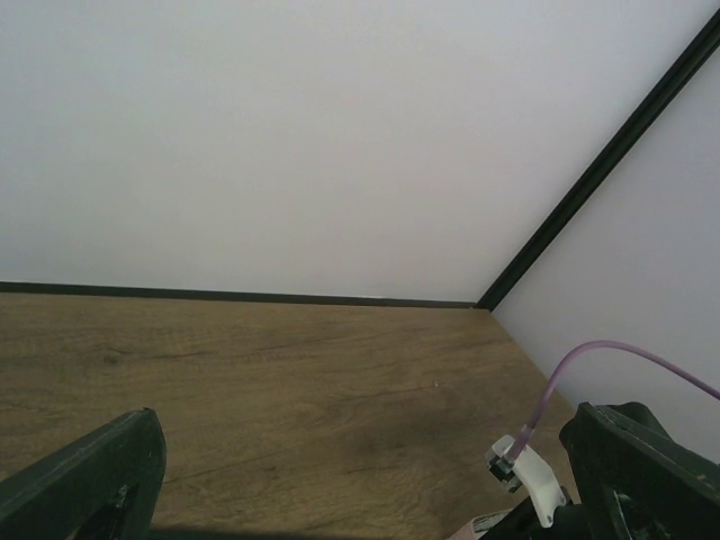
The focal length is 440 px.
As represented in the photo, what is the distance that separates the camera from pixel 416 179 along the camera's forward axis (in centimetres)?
65.0

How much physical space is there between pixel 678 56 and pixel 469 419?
69.9 cm

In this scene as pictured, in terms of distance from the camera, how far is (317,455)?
464 mm

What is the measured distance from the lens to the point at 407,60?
1.672 ft

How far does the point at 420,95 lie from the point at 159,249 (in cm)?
37.2

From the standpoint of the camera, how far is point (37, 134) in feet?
1.27

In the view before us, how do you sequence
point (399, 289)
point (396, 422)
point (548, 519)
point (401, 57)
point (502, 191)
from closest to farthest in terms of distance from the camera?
1. point (548, 519)
2. point (401, 57)
3. point (396, 422)
4. point (502, 191)
5. point (399, 289)

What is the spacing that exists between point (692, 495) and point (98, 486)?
0.09 metres

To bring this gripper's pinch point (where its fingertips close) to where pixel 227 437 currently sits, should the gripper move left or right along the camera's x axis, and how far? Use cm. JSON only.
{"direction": "left", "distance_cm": 13.5}

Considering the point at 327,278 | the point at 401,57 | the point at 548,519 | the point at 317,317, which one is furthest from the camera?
the point at 327,278

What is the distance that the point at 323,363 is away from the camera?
57.7cm

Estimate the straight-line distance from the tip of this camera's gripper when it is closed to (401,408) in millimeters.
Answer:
510

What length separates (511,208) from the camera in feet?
2.67

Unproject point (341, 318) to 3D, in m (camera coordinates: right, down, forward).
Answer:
(-0.035, 0.069, 0.674)

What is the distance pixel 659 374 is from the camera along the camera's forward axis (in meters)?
0.74

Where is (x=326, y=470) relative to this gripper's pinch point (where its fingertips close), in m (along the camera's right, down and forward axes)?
(-0.040, 0.169, 0.360)

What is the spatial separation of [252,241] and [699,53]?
2.554 ft

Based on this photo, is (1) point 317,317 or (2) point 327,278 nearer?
(1) point 317,317

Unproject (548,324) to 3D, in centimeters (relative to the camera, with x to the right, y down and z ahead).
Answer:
(37.7, 10.4, 90.2)

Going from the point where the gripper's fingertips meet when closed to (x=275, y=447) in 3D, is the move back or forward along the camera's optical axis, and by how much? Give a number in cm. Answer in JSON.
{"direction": "forward", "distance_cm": 35.2}

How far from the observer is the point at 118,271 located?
20.50 inches

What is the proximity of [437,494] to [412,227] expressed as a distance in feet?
1.29

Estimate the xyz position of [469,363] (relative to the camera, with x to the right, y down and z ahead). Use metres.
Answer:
(0.178, 0.153, 0.748)

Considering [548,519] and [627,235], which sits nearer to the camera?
[548,519]

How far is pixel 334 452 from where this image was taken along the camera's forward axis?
1.566 ft

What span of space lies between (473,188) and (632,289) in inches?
13.93

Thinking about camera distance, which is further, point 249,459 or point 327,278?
point 327,278
